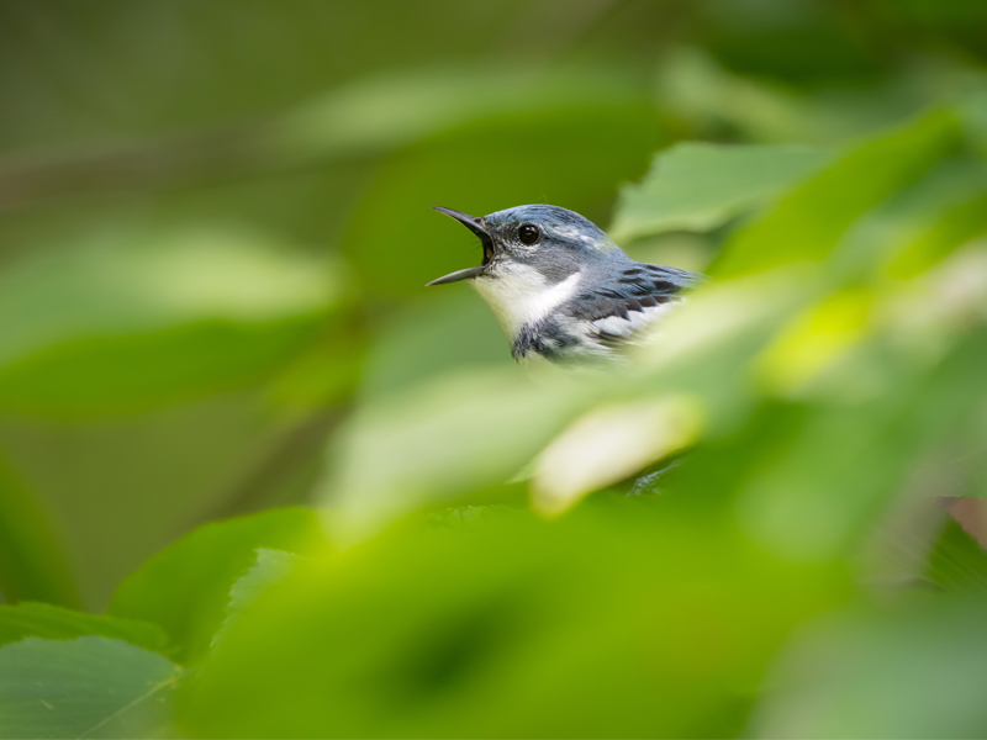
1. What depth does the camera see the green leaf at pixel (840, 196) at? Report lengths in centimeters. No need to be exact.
about 23 cm
